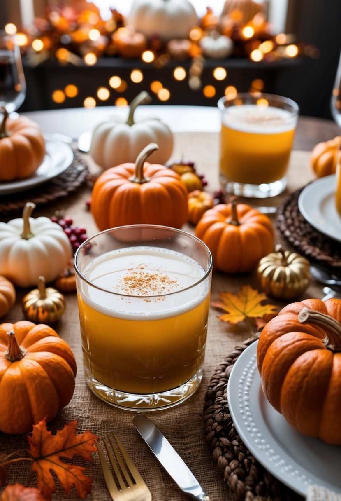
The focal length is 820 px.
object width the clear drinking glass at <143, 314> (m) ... 0.085
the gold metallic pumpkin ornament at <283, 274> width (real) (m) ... 0.042
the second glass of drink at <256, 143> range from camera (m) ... 0.784
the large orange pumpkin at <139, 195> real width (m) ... 0.081
